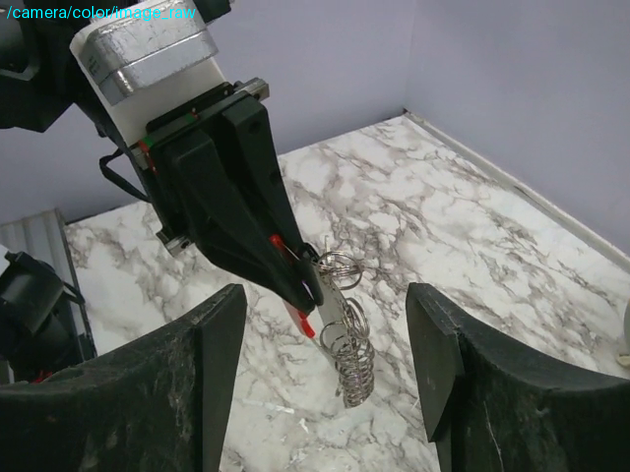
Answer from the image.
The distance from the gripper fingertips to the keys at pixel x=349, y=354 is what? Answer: 96 mm
